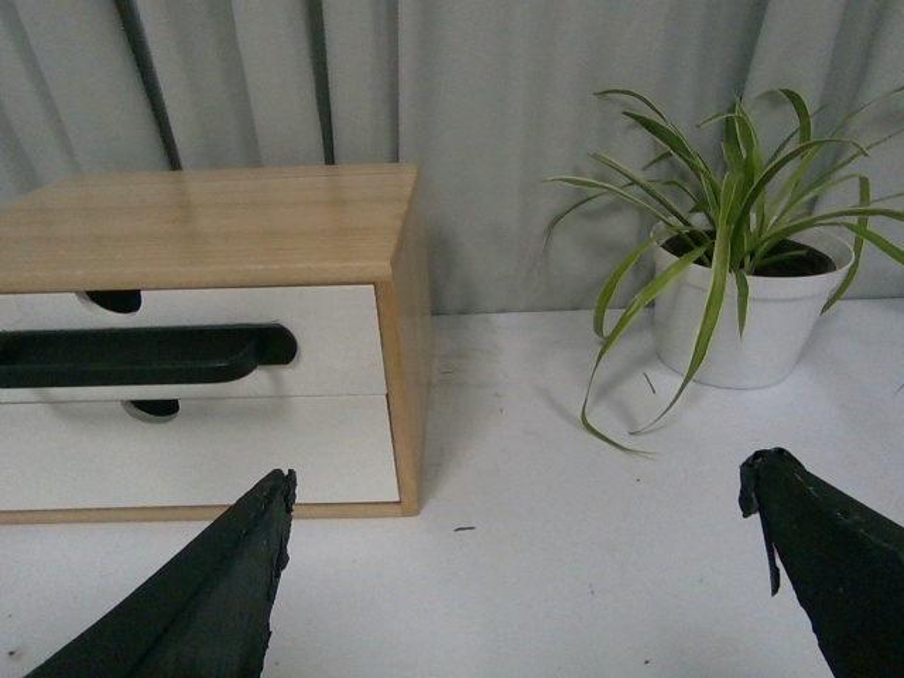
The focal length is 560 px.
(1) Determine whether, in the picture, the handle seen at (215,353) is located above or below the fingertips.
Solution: above
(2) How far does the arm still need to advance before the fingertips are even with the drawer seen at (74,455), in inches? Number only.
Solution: 8.9
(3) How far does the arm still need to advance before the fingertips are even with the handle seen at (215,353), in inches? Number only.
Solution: 8.0
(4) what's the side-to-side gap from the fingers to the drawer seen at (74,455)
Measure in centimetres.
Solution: 27.6 left
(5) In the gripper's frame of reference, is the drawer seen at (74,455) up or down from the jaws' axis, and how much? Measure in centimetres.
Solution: 19.5 down
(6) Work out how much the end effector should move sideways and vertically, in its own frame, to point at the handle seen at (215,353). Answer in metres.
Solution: 0.146 left / 0.097 down
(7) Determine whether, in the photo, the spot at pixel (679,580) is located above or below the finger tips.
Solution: below
